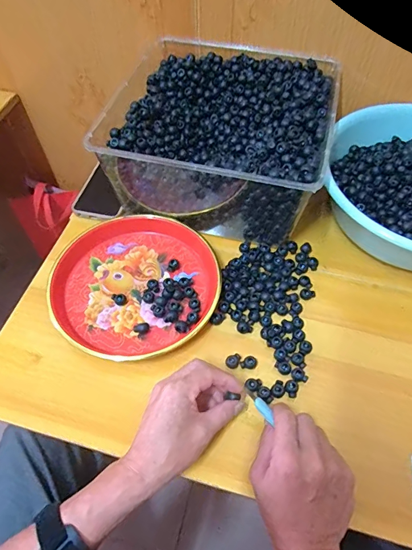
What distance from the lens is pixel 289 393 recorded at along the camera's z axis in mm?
443

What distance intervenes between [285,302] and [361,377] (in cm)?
12.5

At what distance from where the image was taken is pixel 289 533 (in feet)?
1.125

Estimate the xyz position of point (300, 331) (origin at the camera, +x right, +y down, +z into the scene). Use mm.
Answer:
(117, 69, 483)

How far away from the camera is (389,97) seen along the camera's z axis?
578 millimetres

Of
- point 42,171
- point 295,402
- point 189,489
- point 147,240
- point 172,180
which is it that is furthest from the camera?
point 42,171

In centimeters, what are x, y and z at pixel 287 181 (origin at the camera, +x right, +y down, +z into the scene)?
(9.0, -10.4, 43.4)

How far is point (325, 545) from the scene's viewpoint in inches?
13.71

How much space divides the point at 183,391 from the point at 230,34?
0.499 m

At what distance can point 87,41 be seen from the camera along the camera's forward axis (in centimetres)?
64.7

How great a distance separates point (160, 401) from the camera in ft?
1.242

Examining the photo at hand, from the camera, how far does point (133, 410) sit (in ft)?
1.438

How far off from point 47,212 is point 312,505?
0.782 metres

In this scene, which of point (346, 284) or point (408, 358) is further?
point (346, 284)

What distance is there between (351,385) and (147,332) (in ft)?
0.823

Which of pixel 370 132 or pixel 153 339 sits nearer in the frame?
pixel 153 339

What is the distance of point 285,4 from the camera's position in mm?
519

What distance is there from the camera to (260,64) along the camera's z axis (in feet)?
1.860

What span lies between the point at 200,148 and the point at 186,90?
0.094m

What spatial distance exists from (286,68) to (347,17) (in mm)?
96

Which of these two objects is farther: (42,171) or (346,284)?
(42,171)

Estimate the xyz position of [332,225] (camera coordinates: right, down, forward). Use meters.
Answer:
(0.186, -0.073, 0.576)

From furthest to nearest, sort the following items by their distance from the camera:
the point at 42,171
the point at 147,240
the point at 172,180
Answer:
the point at 42,171 → the point at 147,240 → the point at 172,180
